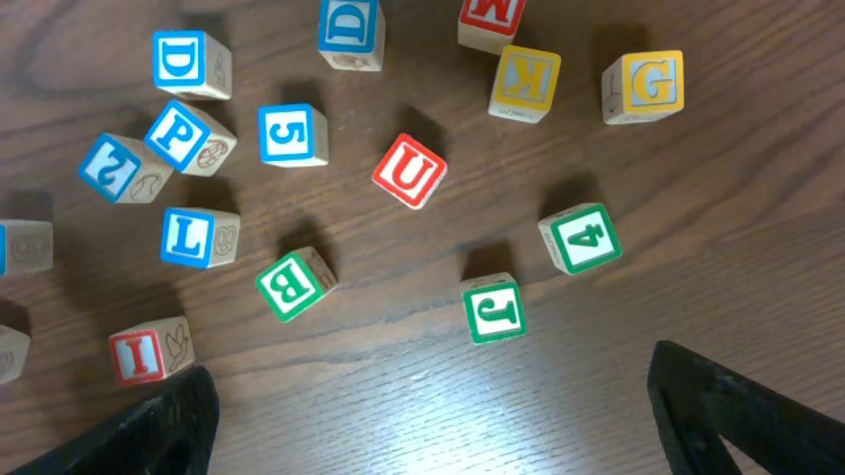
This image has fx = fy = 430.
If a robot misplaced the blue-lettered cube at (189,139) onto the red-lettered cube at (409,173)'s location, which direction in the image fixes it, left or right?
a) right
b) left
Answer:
b
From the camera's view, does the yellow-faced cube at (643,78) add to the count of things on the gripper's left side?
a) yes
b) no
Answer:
b
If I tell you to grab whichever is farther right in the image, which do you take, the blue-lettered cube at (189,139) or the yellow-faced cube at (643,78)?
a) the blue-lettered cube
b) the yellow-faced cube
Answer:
b
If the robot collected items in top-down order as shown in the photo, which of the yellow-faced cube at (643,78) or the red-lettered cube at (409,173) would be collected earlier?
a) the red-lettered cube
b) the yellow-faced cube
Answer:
b
